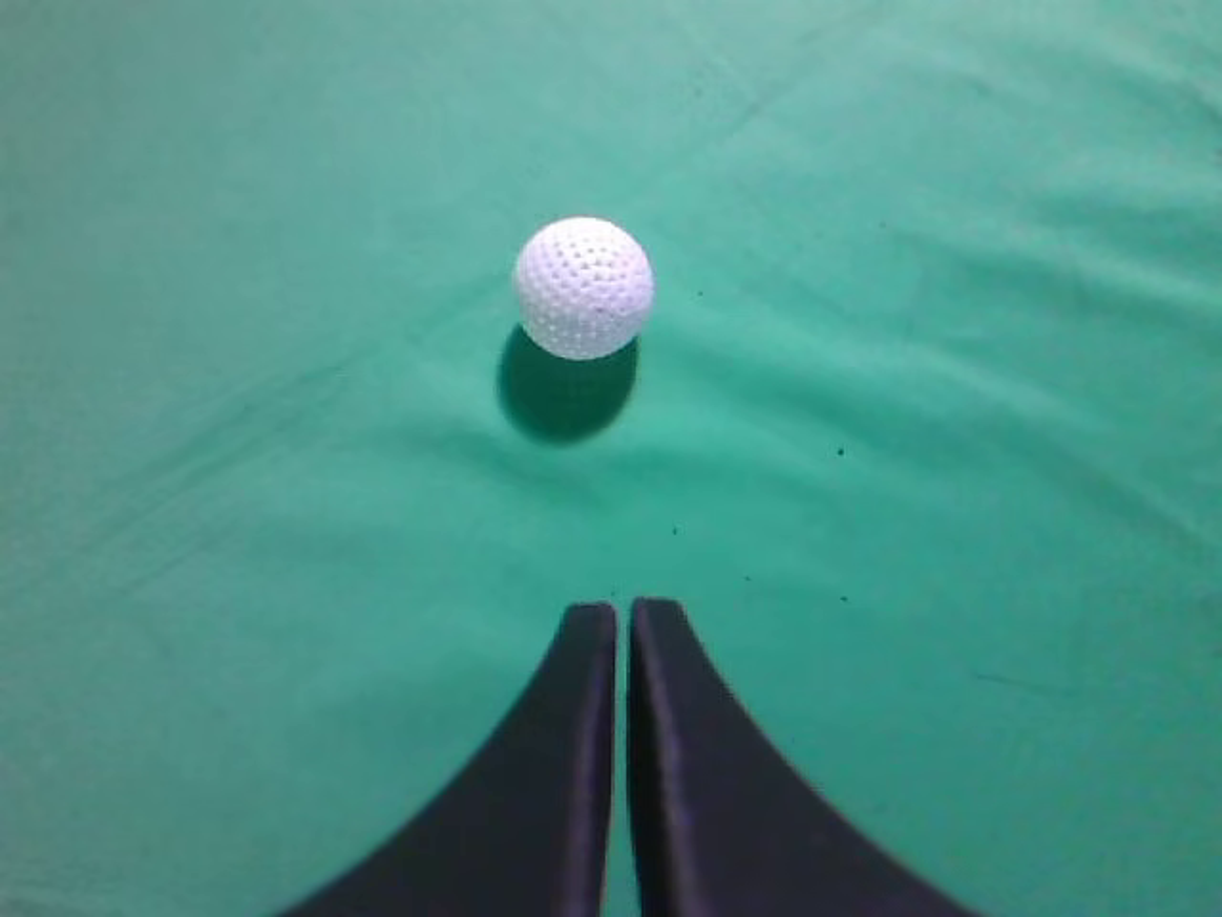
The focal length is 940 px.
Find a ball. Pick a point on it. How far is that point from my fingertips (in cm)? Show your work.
Where the fingertips would meet: at (629, 674), depth ≈ 12.0 cm
Ball: at (583, 276), depth ≈ 25.1 cm
Ahead = object depth - fingertip depth = 25.1 - 12.0 = 13.1 cm
Right of the fingertips ≈ -1.0 cm
Down from the fingertips ≈ -7.2 cm
Distance = √(ahead² + right² + down²) = √(13.1² + (-1.0)² + (-7.2)²) = 15.0 cm
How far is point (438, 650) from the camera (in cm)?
26.2
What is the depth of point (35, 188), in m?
0.307
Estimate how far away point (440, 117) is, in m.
0.309
